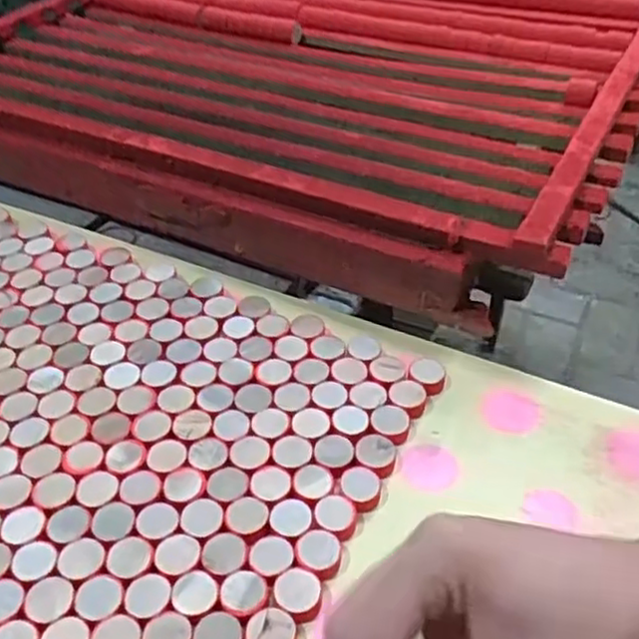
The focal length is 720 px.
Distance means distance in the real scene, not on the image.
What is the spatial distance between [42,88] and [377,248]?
0.35 m

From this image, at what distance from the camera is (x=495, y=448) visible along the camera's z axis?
406 mm

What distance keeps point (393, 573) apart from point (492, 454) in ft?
0.59

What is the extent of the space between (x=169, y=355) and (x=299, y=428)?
0.326 ft

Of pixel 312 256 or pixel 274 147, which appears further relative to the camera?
pixel 274 147

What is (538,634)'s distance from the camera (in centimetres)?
22.1

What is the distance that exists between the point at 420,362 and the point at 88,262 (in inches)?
9.83

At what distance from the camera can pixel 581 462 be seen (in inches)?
15.77

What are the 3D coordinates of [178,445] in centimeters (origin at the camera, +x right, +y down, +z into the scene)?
(-7.8, 6.9, 39.6)

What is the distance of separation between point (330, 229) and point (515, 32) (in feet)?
1.14

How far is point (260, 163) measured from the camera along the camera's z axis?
0.52 m

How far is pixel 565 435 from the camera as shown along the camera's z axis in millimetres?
413

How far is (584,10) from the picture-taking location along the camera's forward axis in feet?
2.40

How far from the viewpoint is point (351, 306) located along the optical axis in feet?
1.68

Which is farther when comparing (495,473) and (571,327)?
(571,327)

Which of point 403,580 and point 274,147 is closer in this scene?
point 403,580

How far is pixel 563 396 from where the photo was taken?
436 mm

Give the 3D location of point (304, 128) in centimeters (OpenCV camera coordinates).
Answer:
(-1.2, -15.1, 56.5)

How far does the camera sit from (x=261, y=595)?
33.1 cm

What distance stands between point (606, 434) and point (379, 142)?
0.880 ft

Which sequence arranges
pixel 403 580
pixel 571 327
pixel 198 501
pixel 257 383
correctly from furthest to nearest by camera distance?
pixel 571 327, pixel 257 383, pixel 198 501, pixel 403 580

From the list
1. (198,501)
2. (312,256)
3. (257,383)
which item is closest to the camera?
(198,501)

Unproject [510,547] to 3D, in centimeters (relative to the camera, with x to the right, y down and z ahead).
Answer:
(6.4, 7.7, 23.9)
